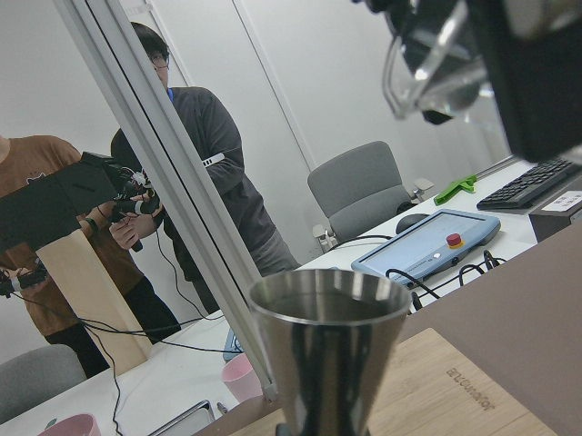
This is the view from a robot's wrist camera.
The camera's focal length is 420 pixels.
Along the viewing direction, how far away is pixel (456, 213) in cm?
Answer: 104
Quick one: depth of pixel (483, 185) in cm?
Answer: 123
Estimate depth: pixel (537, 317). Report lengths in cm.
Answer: 48
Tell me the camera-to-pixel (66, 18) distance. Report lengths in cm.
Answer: 44
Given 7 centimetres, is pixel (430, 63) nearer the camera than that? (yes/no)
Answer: No
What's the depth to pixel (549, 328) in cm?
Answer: 46
